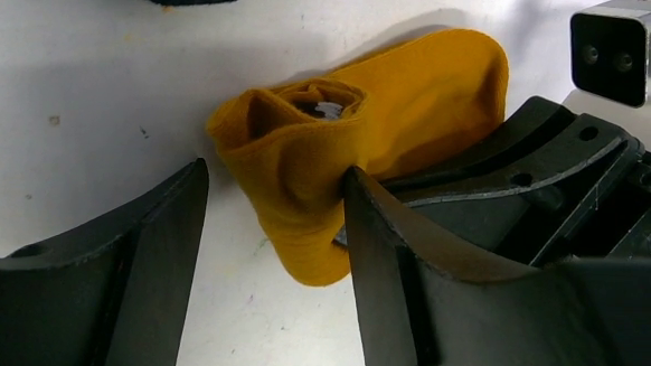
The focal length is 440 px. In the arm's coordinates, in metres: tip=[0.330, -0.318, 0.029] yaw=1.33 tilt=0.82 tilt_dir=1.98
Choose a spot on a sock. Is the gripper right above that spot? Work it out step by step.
Sock: pixel (423, 99)
Going straight down, the gripper lands at: (274, 173)
Error right in the image ≈ 0.084 m
Error up in the image ≈ 0.007 m
Image right, in the arm's axes = (cos(yaw), sin(yaw)) = (cos(1.33), sin(1.33)) = (0.238, 0.971)
Image up, in the arm's axes = (-sin(yaw), cos(yaw)) = (-0.971, 0.238)
Move = error right × image right + error up × image up = 0.084 × (0.238, 0.971) + 0.007 × (-0.971, 0.238) = (0.013, 0.083) m
Goal = tip + move = (0.330, -0.318) + (0.013, 0.083) = (0.343, -0.235) m
Distance to move = √(0.013² + 0.083²) = 0.084 m
Lined up (within 0.02 m)? 0.084 ≥ 0.02, so no
